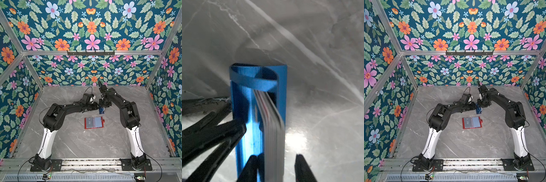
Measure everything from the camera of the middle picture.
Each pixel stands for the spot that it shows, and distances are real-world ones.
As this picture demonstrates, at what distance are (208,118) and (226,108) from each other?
1.6 cm

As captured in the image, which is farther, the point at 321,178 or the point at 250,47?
the point at 321,178

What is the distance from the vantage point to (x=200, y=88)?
0.433 feet

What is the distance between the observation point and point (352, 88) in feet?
0.378

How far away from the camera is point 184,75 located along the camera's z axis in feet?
0.426

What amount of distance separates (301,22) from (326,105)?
65 millimetres

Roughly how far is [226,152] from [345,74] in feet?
0.355

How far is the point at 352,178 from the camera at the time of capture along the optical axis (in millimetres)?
141

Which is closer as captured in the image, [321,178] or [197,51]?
[197,51]

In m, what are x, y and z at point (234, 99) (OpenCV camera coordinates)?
(-0.030, 0.006, 0.114)

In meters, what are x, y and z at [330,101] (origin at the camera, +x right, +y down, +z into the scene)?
(0.048, 0.007, 0.120)

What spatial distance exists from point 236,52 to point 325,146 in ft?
0.363

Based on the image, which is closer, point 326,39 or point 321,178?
point 326,39

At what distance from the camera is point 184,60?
126mm

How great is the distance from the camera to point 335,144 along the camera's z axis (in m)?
0.132

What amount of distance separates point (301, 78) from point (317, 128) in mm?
45

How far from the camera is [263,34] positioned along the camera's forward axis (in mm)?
110

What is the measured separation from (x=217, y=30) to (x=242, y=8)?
0.087 feet

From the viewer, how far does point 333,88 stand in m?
0.117

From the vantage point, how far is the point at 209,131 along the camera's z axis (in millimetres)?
100

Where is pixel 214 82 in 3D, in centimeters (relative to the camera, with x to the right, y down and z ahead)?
(-5.3, -0.8, 12.8)
